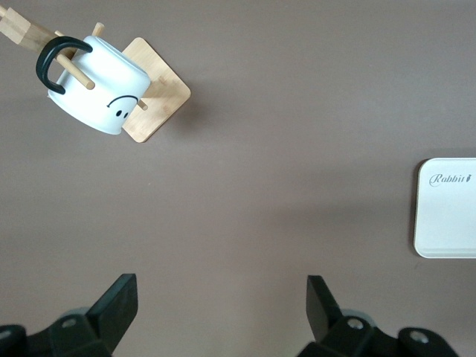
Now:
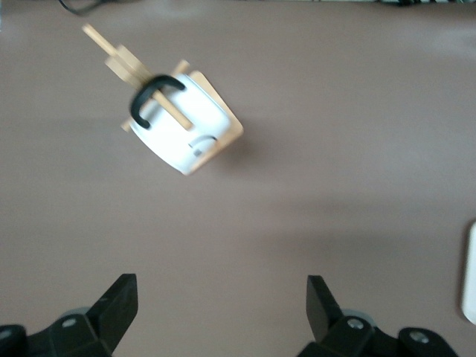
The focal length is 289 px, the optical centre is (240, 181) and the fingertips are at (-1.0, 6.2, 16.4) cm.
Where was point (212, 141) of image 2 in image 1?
[133, 100]
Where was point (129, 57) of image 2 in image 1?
[18, 19]
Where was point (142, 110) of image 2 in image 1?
[52, 75]
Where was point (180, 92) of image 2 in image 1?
[88, 54]
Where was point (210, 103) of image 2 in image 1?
[119, 61]
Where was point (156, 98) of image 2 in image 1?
[58, 60]
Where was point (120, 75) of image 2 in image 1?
[14, 39]
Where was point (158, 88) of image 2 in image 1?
[62, 50]
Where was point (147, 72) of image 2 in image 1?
[46, 35]
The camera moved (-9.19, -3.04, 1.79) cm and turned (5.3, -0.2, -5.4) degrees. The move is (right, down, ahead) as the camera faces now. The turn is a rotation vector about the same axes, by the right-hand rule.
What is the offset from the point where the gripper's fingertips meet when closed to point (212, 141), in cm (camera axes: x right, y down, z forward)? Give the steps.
In image 1: (133, 100)
Lens distortion: small
Without the rotation = (133, 100) rotated by (-5.3, 0.2, 5.4) degrees = (143, 119)
Shift in x = 143 - 212 = -69 px
Pixels from centre = 143 - 240 = -97 px
Depth = (focal length * move right - pixels from centre * move ahead) / shift = (289 * (-9.19) - (-97) * 1.79) / (-69) = (-2655.91 - (-173.63)) / (-69) = -2482.28 / (-69) = 36.0 cm
Right of the camera = (x - centre x) * depth / focal length = (212 - 240) * 36.0 / 289 = -3.5 cm
Down from the camera = (y - centre y) * depth / focal length = (141 - 181) * 36.0 / 289 = -5.0 cm
Offset = (right, down, depth) - fingertips = (-3.5, -5.0, 36.0) - (-1.0, 6.2, 16.4) = (-2.5, -11.2, 19.6) cm
Between the fingers? no
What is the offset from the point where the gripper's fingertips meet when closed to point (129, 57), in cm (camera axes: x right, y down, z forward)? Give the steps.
In image 1: (18, 19)
Lens distortion: small
Without the rotation = (18, 19) rotated by (-5.3, 0.2, 5.4) degrees = (44, 34)
Shift in x = 44 - 129 = -85 px
Pixels from centre = 44 - 240 = -196 px
Depth = (focal length * move right - pixels from centre * move ahead) / shift = (289 * (-9.19) - (-196) * 1.79) / (-85) = (-2655.91 - (-350.84)) / (-85) = -2305.07 / (-85) = 27.1 cm
Right of the camera: about -10.6 cm
Down from the camera: about -11.8 cm
Offset = (right, down, depth) - fingertips = (-10.6, -11.8, 27.1) - (-1.0, 6.2, 16.4) = (-9.6, -18.0, 10.7) cm
Between the fingers? no
